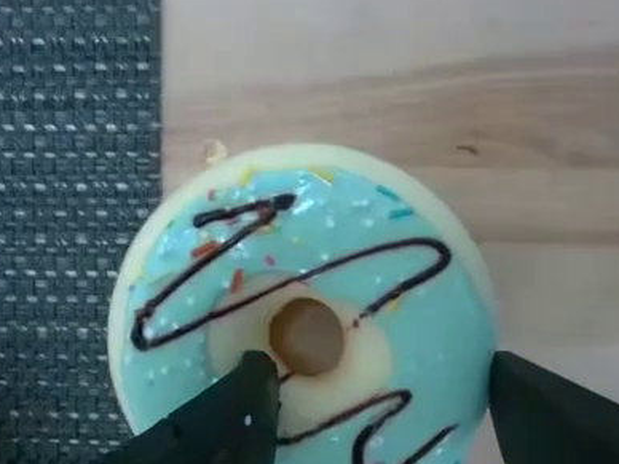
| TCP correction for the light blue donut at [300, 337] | Left: 2 cm, up: 1 cm. |
